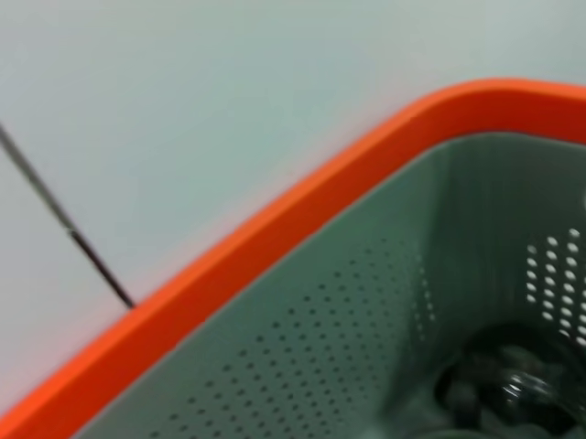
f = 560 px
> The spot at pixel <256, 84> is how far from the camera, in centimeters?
Maybe 21.9 cm.
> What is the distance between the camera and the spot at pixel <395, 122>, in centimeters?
Its depth is about 26.2 cm.
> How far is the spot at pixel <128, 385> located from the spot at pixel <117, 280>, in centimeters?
Roughly 4.3 cm in a straight line.
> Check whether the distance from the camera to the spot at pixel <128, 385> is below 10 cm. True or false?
false
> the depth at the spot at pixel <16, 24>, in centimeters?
Looks like 16.2 cm.
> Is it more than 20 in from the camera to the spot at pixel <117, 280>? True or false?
false
